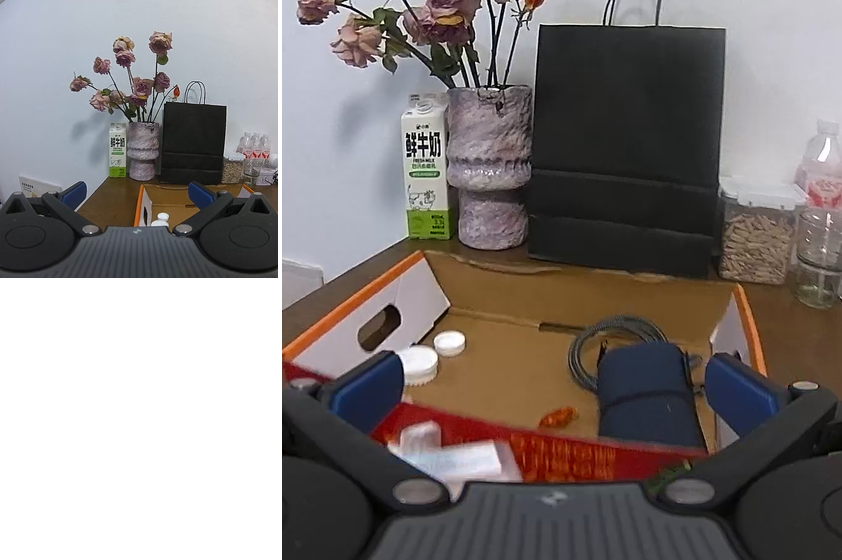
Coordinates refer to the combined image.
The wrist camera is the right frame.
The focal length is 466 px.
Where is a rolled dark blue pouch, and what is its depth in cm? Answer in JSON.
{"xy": [646, 394], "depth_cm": 31.1}
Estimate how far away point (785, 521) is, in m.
0.05
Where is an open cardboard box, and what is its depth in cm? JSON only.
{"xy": [493, 289], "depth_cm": 48.4}
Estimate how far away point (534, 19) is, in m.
0.67
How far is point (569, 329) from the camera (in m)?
0.48
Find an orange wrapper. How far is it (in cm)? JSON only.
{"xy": [559, 416], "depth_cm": 33.4}
